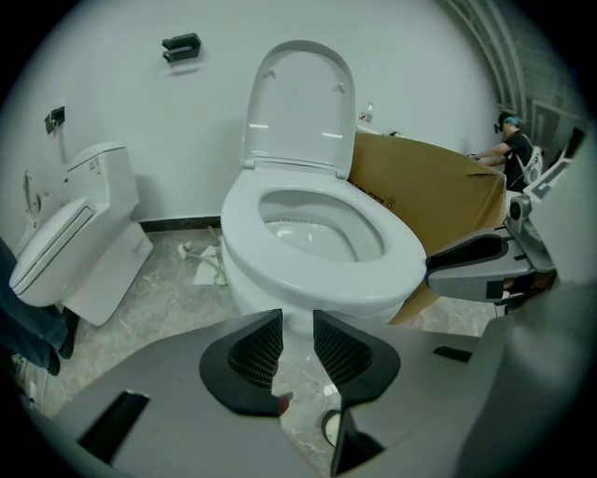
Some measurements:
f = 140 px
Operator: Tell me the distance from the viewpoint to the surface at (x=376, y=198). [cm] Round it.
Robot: 41 centimeters.
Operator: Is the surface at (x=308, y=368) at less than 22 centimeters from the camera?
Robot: No.
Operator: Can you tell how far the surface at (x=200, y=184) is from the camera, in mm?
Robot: 684 millimeters.
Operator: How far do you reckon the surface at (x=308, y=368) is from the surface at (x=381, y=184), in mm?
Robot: 652 millimeters.
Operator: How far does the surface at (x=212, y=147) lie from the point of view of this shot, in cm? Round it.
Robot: 58 centimeters.
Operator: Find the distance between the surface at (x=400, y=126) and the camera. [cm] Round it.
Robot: 66 centimeters.
